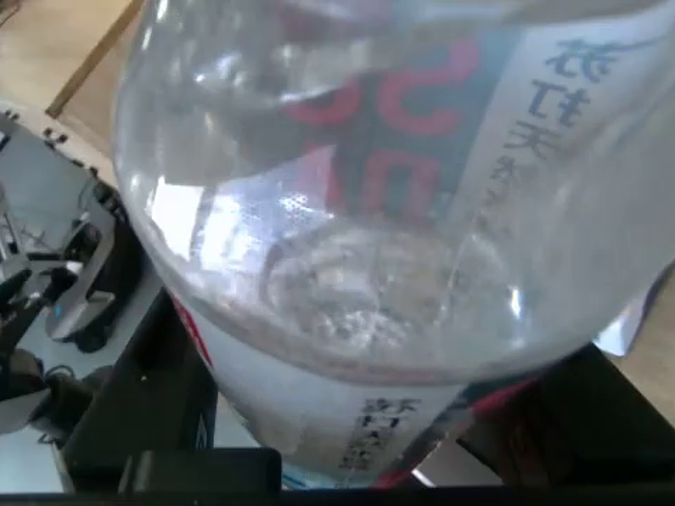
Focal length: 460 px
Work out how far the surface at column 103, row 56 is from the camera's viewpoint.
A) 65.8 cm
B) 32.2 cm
A
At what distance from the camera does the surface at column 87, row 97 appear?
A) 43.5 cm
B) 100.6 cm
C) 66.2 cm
C
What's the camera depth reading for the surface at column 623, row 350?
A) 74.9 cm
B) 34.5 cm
B
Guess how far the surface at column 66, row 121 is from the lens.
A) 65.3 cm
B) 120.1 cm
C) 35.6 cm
A
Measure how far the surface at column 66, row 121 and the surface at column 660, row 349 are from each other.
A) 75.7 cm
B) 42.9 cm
A
